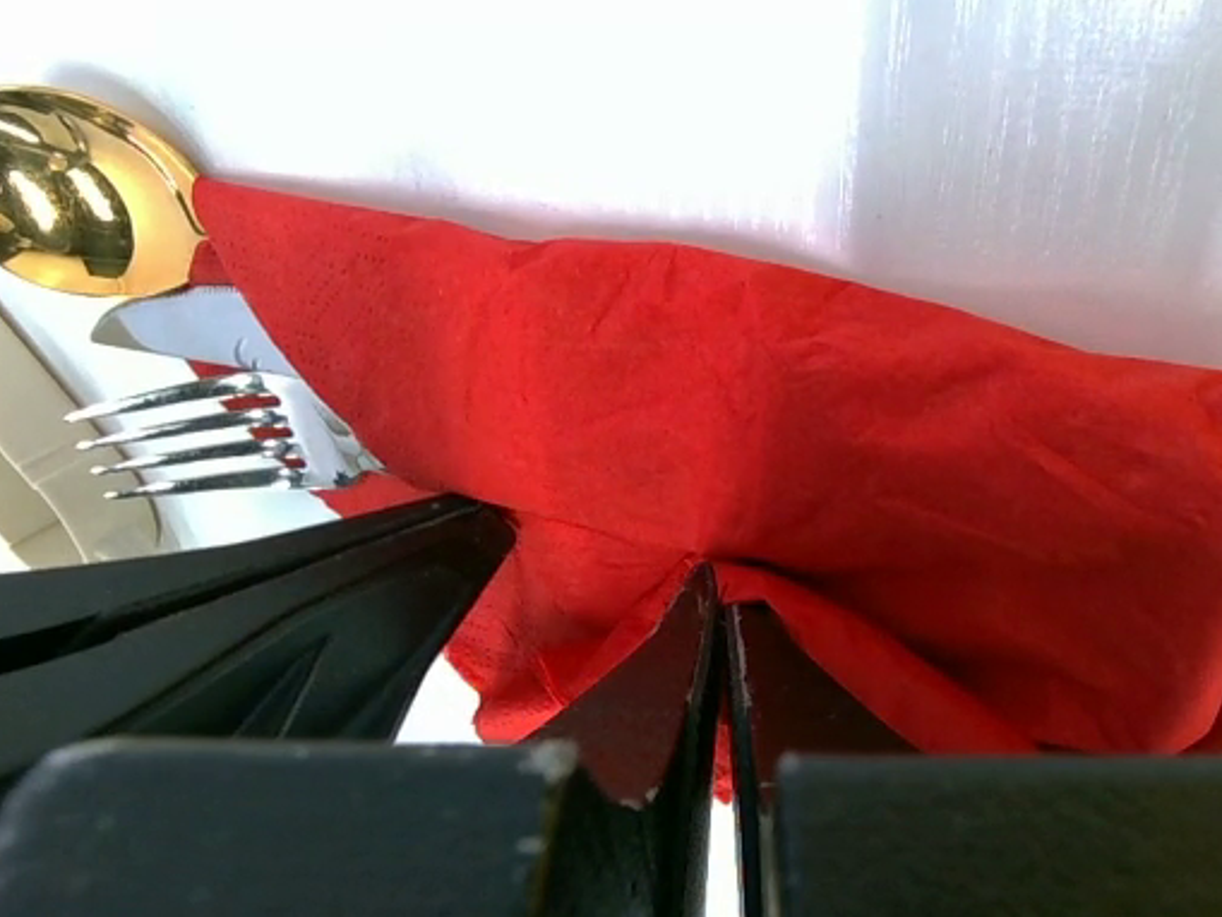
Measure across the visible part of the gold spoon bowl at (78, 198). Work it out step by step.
Actual size ≈ 3.5 cm
Edge pixels: (84, 97), (84, 294)
Size in pixels = 294 − 97 = 197 px
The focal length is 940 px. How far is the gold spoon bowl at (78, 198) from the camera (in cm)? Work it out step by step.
Distance from the camera = focal length × actual size ÷ size in pixels = 940 × 3.5 ÷ 197 = 16.7 cm
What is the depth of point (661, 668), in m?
0.10
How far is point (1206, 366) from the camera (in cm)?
10.4
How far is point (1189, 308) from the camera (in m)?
0.10
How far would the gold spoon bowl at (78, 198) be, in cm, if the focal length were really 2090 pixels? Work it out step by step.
Distance from the camera = focal length × actual size ÷ size in pixels = 2090 × 3.5 ÷ 197 = 37.1 cm
